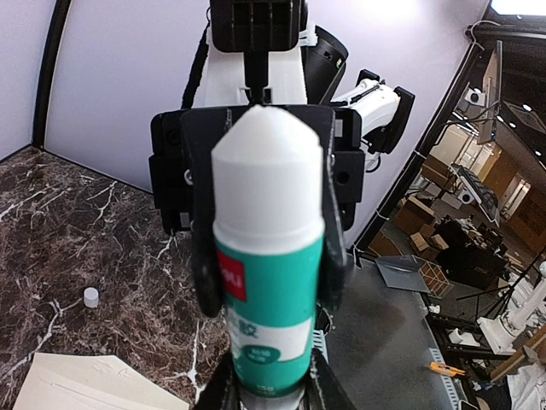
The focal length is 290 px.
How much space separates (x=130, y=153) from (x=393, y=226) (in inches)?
136.59

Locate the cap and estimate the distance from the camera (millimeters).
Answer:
(90,297), 371 millimeters

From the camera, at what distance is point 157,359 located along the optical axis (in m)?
0.362

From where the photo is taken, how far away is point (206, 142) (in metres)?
0.094

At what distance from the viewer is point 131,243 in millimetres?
531

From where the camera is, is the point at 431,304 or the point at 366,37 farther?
the point at 431,304

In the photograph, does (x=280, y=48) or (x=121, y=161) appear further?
(x=121, y=161)

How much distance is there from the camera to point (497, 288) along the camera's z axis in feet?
9.712

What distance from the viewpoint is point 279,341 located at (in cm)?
6.5

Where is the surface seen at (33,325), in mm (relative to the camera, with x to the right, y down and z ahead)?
(-330, 169, 300)

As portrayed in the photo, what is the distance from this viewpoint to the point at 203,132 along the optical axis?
0.098 meters

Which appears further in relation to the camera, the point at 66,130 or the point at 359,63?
the point at 66,130

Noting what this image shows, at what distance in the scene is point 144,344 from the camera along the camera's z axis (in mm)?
373

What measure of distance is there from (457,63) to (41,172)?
41.97 inches

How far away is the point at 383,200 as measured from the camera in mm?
771

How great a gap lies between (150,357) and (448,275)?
3.534 m

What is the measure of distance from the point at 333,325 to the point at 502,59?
2.247 feet

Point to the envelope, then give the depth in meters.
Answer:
(81,384), 0.274 meters

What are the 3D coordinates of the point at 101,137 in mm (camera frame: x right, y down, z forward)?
(-444, -186, 689)
